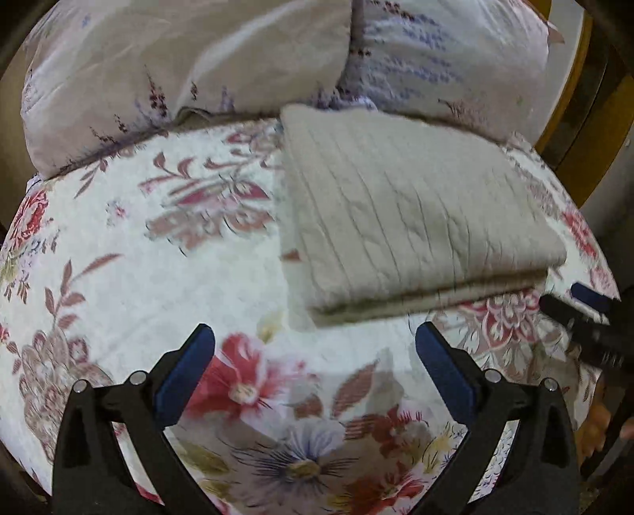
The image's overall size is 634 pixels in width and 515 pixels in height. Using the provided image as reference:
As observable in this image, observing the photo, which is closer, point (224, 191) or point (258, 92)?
point (224, 191)

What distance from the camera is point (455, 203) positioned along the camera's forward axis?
0.13 metres

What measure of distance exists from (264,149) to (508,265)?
0.807 feet

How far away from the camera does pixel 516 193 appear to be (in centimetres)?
16.5

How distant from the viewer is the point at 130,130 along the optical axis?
223mm

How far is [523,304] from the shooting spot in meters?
0.16

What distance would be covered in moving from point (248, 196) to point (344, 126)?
0.10 m

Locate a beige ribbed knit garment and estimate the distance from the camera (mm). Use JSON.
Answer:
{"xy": [408, 214], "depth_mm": 126}

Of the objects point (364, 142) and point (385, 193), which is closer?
point (385, 193)

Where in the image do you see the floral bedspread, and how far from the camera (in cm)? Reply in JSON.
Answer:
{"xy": [131, 258], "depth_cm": 14.8}

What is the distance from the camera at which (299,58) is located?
8.27 inches

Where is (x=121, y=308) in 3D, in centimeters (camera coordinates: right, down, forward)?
(-13.5, 3.4, 12.6)

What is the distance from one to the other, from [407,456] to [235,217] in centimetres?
20.1

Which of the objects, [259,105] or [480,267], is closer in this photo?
[480,267]

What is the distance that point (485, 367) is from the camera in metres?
0.13

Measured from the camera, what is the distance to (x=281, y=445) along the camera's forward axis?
100 mm

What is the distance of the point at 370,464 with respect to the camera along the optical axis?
3.78 inches

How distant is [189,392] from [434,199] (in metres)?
0.16

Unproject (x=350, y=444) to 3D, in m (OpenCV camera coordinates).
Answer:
(0.018, 0.099, 0.103)
